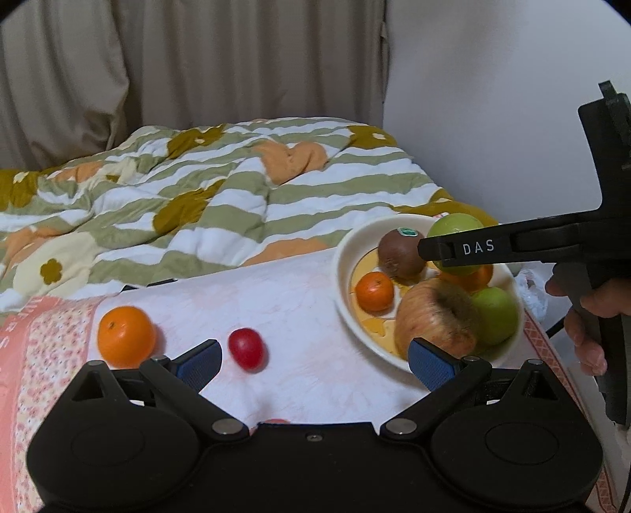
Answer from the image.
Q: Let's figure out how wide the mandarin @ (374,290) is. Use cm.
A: 3.7
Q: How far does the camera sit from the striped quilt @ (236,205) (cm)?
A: 61.5
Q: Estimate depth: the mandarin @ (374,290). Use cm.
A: 25.4
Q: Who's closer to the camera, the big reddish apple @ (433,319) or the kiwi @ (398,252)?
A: big reddish apple
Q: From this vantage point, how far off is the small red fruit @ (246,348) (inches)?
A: 8.8
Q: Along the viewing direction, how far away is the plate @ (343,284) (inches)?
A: 10.7
